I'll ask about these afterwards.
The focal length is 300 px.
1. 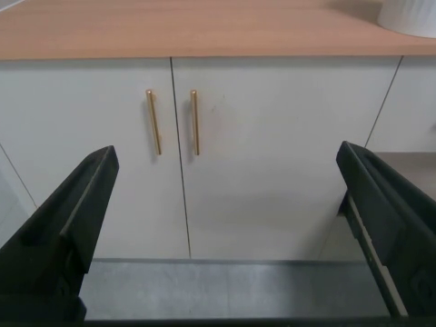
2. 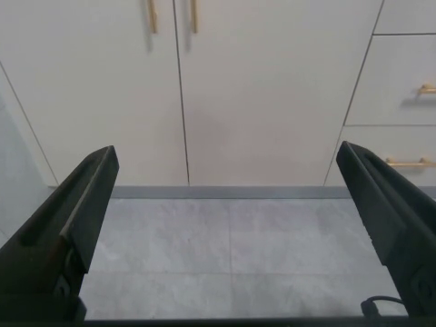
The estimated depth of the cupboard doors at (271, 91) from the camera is 27.9in.
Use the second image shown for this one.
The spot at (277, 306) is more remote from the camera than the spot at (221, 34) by 5.0in.
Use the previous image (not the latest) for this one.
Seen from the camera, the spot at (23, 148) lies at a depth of 24.7in.
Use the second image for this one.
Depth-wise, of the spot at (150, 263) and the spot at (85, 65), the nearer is the spot at (85, 65).
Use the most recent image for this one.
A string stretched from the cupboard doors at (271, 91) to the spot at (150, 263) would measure 22.3in.
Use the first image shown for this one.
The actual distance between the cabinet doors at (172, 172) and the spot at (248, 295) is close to 21.7in.
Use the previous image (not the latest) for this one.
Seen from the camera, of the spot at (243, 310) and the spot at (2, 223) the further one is the spot at (243, 310).
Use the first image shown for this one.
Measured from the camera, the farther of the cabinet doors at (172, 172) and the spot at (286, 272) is the spot at (286, 272).
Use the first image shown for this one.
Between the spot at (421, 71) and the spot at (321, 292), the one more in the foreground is the spot at (421, 71).
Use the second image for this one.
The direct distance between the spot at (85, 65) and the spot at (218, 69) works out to 11.7in.
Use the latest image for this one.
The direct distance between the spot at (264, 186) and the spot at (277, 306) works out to 14.7in.
